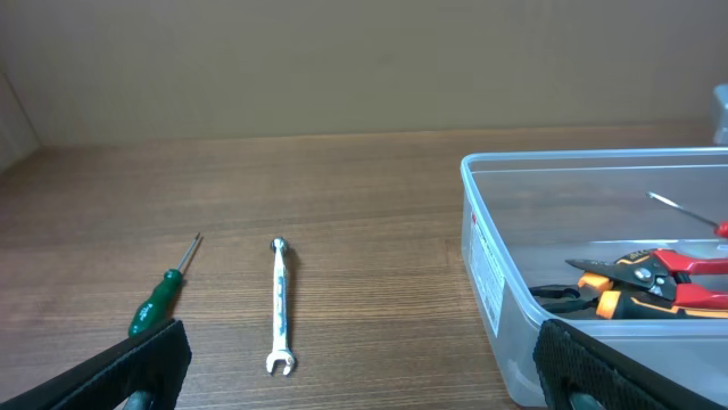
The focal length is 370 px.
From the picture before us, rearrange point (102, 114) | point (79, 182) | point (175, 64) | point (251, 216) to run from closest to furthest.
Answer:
point (251, 216), point (79, 182), point (175, 64), point (102, 114)

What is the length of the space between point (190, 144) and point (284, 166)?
194 millimetres

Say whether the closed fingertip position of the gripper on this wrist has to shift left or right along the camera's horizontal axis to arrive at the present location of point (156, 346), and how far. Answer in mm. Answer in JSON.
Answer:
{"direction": "left", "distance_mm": 46}

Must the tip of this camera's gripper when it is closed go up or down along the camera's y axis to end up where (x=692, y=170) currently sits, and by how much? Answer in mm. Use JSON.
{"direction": "up", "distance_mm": 65}

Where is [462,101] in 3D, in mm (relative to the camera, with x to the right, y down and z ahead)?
(155, -167, 591)

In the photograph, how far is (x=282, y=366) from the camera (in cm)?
26.7

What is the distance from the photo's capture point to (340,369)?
0.864 ft

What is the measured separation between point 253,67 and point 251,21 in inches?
2.55

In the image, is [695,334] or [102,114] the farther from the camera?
[102,114]

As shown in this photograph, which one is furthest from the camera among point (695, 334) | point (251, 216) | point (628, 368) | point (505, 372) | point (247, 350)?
point (251, 216)

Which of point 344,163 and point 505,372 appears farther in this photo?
point 344,163

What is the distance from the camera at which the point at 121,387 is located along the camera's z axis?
70mm

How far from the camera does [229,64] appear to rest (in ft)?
1.82

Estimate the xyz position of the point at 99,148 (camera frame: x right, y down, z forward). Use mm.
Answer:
(-435, -94, 598)

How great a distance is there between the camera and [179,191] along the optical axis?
1.554ft

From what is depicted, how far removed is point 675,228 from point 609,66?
1.062 feet

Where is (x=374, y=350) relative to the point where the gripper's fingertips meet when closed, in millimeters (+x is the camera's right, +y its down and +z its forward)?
(8, 74, 180)

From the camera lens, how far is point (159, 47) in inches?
21.22

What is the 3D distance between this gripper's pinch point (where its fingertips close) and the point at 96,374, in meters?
0.06

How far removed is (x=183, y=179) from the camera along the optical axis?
1.647 feet

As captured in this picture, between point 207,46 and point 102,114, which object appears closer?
point 207,46

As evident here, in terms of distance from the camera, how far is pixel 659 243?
36.3cm

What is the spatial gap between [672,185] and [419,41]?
0.36 meters

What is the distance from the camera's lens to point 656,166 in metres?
0.32

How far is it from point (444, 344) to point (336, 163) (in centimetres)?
31.5

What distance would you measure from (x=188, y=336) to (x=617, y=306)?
0.33 meters

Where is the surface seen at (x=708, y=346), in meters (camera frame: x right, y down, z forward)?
(0.168, 0.069, 0.179)
